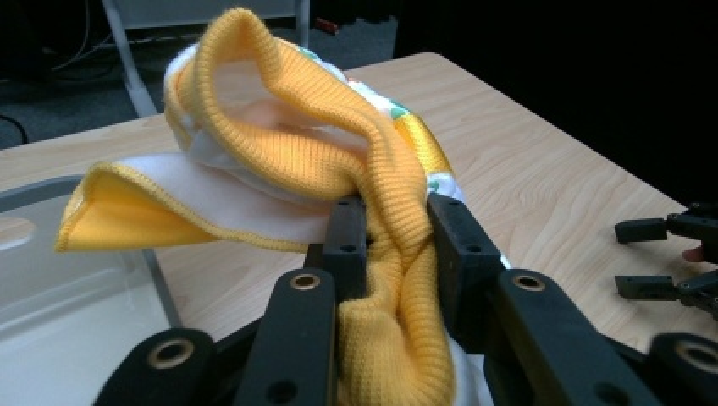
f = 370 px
Query: What distance is there between the surface at (698, 283) and the small garment seen at (288, 144)?
[1] 0.67 m [2] 0.34 m
Result: 2
Query: depth from camera for the small garment seen at (288, 144)
[1] 0.44 m [2] 0.22 m [3] 0.11 m
Result: 3
Query: Determine the distance from the surface at (34, 373) to the surface at (58, 163).
[1] 0.35 m [2] 0.12 m [3] 0.20 m
Result: 3
Query: What's the range from the camera to the surface at (34, 373)?
[1] 0.12 m [2] 0.39 m [3] 0.71 m [4] 0.22 m
Result: 4
Query: What's the depth of the surface at (412, 384) in this frame?
[1] 0.02 m [2] 0.01 m [3] 0.04 m [4] 0.07 m
Result: 4
Query: The surface at (388, 44) is further than the surface at (226, 274) by how much?
[1] 1.93 m [2] 4.16 m
Result: 1
Query: How far back from the lens is the surface at (153, 56)?
[1] 1.66 m [2] 3.28 m
Result: 1
